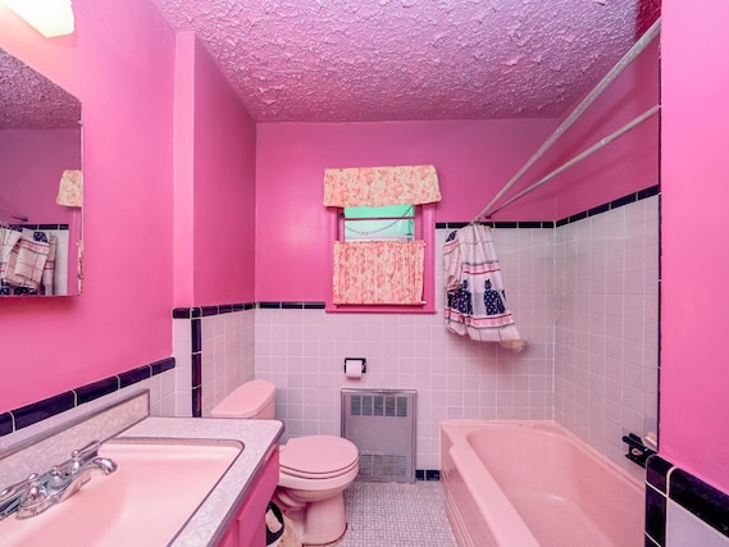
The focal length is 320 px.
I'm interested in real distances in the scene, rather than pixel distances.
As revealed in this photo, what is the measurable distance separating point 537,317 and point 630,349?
662mm

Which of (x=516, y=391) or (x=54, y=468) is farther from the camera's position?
(x=516, y=391)

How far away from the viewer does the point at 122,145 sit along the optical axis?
3.62 feet

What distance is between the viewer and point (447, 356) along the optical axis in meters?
2.16

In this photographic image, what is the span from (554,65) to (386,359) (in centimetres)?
192

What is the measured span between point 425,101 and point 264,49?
3.17ft

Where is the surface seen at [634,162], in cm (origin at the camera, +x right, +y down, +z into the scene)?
(125, -52, 152)

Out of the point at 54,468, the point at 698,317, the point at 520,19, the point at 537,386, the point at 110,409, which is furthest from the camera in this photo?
the point at 537,386

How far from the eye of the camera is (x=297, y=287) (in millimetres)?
2216

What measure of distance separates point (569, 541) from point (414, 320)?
1.32 meters

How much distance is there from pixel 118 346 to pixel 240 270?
90 cm

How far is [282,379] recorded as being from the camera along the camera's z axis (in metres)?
2.18

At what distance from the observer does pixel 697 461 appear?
533 mm

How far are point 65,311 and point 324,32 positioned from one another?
147 cm

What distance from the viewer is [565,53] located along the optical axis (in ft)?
5.23

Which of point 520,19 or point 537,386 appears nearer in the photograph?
point 520,19

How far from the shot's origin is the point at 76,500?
77cm

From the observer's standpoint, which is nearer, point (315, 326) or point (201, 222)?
point (201, 222)

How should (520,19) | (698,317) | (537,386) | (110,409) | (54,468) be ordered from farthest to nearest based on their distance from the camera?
(537,386) > (520,19) > (110,409) > (54,468) > (698,317)

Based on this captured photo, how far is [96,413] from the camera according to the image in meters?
0.96

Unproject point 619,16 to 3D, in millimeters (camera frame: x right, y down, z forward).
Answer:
(1077, -1089, 1381)

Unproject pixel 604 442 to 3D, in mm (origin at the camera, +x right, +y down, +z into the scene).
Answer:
(1224, 867, 1668)

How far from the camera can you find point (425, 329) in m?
2.18
